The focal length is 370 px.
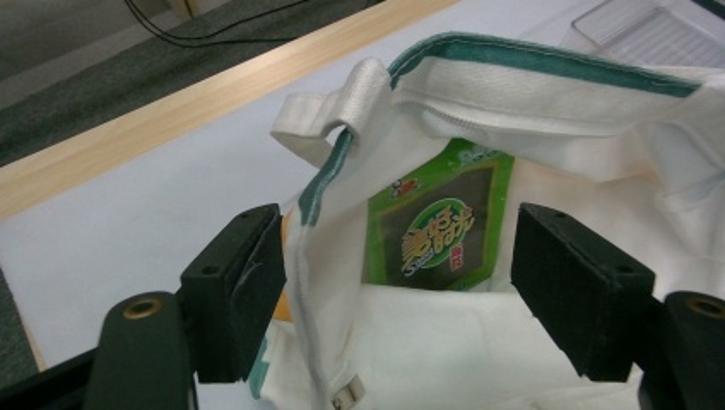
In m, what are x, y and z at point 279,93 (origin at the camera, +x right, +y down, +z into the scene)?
(-0.083, -0.111, 0.367)

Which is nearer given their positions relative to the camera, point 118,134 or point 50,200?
point 50,200

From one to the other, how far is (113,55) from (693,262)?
1561mm

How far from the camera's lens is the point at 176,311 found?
64mm

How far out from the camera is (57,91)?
3.830 ft

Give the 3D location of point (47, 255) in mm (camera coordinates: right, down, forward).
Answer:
(-239, 38, 279)

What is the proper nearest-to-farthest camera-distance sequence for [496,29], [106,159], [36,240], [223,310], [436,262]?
[223,310]
[436,262]
[36,240]
[106,159]
[496,29]

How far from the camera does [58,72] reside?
1.20 meters

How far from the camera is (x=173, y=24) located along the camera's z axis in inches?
52.29

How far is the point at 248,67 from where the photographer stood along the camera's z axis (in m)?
0.40

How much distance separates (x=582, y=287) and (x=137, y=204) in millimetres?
323

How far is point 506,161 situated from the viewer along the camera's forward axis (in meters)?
0.23

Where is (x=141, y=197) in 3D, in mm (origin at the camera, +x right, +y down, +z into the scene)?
(-184, -7, 305)

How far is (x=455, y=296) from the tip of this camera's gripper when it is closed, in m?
0.12

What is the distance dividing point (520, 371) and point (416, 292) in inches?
3.01

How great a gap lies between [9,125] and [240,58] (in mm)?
710

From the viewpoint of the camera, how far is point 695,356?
0.05 m

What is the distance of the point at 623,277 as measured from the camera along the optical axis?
66 millimetres

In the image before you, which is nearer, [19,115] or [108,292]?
[108,292]

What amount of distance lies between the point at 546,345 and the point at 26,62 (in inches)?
65.20

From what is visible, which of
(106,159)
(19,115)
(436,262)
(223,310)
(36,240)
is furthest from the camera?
(19,115)

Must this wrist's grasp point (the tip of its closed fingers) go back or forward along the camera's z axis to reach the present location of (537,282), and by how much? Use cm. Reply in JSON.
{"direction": "back", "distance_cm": 2.4}

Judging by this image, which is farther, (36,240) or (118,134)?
(118,134)

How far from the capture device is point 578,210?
315mm

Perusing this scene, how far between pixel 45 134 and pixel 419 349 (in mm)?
1356

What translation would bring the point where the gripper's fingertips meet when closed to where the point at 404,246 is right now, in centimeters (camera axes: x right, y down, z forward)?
(1.5, 1.8, 11.1)

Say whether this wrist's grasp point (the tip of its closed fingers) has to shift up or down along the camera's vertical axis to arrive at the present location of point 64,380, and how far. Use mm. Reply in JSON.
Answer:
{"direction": "down", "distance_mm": 21}
